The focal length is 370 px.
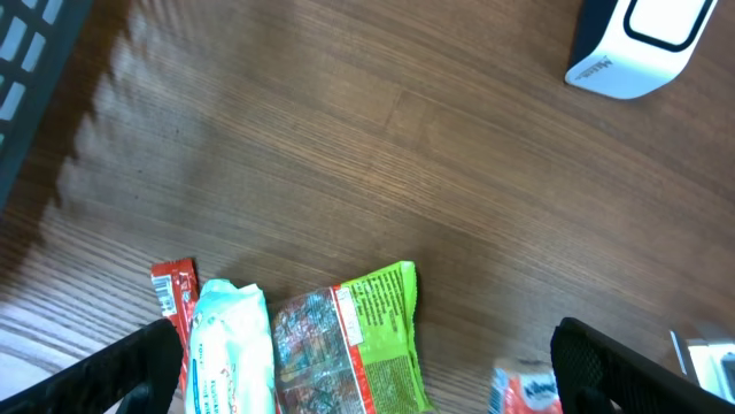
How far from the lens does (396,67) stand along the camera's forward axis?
1.148ft

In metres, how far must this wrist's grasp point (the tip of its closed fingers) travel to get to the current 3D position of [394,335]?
0.23

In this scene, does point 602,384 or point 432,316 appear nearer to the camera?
point 602,384

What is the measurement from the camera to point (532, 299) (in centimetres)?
37.2

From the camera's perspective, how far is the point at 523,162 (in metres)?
0.37

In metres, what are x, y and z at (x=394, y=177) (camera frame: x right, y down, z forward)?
(0.024, -0.028, 0.348)

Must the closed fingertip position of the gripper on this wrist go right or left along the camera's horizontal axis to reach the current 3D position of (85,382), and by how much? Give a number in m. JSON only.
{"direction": "left", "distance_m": 0.049}

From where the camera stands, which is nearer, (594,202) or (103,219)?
(103,219)

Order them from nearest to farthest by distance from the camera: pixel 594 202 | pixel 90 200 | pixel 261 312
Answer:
1. pixel 261 312
2. pixel 90 200
3. pixel 594 202

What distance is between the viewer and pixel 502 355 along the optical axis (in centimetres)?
36.5

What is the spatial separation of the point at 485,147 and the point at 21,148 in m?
0.39

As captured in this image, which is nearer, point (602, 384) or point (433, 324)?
point (602, 384)

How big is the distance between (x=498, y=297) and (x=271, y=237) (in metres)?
0.23

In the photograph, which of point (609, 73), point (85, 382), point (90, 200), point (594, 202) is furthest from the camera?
point (594, 202)

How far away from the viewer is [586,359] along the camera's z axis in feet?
0.27

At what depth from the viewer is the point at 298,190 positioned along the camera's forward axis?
332mm

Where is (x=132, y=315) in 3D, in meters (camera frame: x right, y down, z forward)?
(-0.196, 0.090, 0.307)

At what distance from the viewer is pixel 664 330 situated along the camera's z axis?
1.312 ft

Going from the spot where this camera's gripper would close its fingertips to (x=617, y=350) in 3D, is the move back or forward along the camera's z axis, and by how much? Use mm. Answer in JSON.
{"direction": "back", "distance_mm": 22}

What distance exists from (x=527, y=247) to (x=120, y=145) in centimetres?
38.2

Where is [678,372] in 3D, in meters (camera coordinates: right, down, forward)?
(0.338, 0.180, 0.403)

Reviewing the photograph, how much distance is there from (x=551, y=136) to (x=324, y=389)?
323 millimetres

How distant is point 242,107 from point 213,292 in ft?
0.52

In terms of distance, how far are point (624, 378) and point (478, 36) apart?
36.2 centimetres

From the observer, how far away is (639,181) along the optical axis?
39.6 centimetres

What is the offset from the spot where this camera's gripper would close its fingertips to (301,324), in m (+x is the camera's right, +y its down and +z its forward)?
(-0.054, 0.063, 0.212)

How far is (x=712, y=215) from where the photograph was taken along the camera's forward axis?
0.41m
